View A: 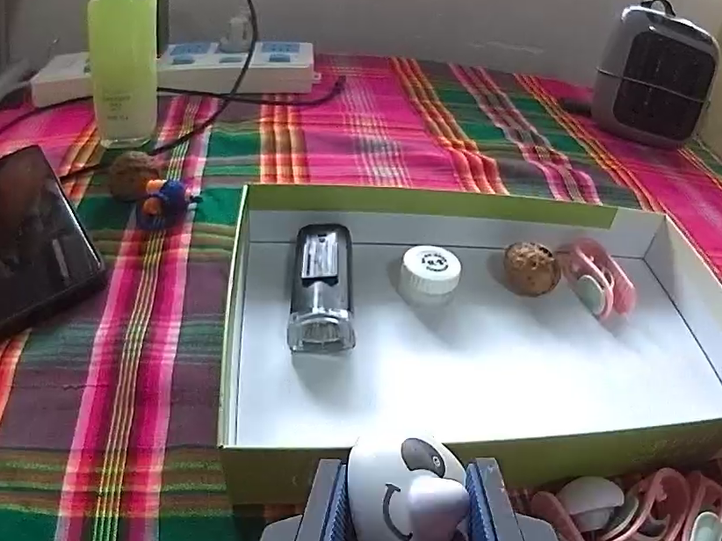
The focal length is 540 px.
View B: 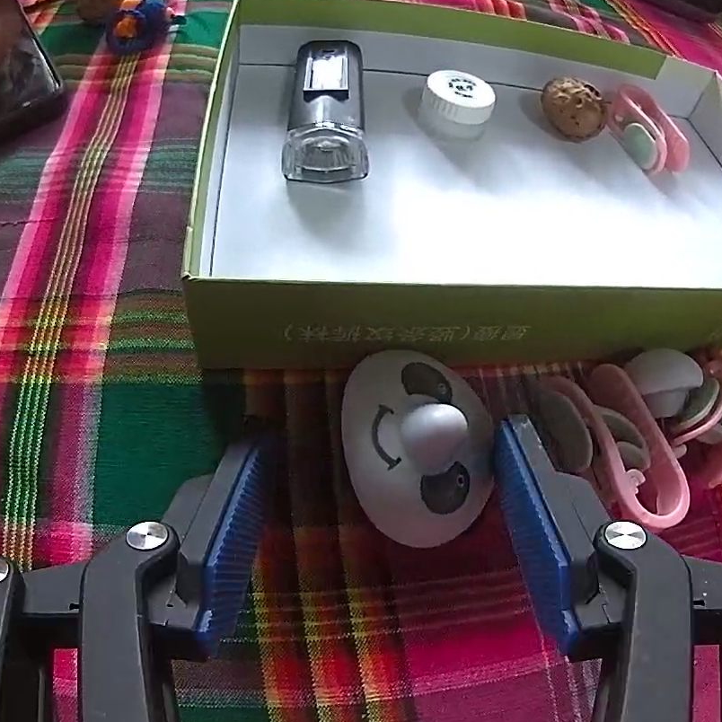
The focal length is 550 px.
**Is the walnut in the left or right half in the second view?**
Right.

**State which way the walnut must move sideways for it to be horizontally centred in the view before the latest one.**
Left.

